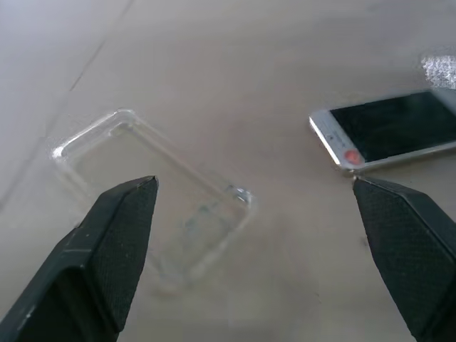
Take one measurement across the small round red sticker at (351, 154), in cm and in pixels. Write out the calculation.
Physical size ≈ 1.1 cm
Endpoints: (347, 150), (360, 163)
Size in the image = √((360 − 347)² + (163 − 150)²) = 18 px
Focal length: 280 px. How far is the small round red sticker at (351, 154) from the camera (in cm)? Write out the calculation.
Distance from the camera = focal length × physical size ÷ size in the image = 280 × 1.1 ÷ 18 = 17.1 cm
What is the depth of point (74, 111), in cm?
20.5
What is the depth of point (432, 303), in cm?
6.2
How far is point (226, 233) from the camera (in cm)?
14.7
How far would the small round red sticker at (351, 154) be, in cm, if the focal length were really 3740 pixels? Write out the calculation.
Distance from the camera = focal length × physical size ÷ size in the image = 3740 × 1.1 ÷ 18 = 228.6 cm
